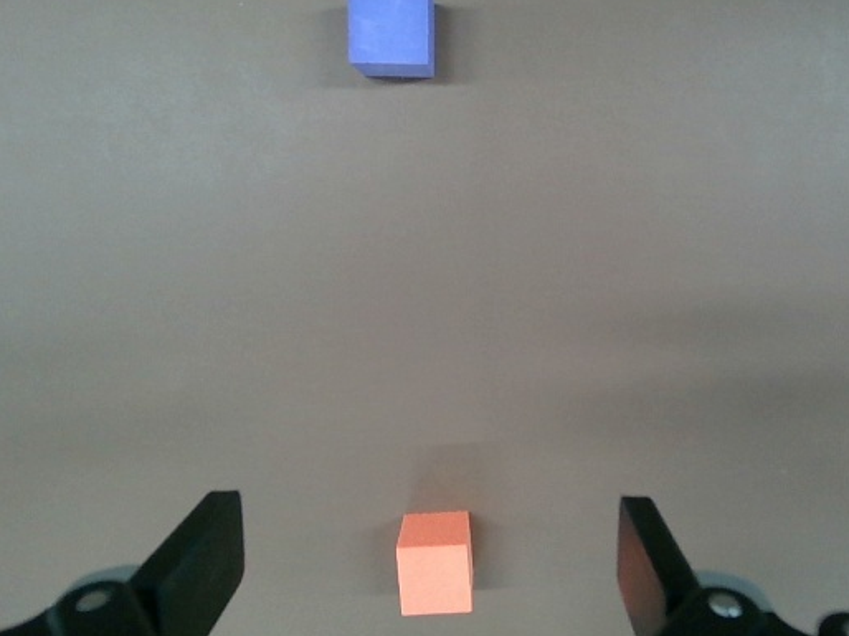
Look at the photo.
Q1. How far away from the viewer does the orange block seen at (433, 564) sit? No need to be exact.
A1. 21 inches

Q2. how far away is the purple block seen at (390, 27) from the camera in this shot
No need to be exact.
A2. 19 inches

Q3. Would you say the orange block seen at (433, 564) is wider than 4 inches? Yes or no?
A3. No

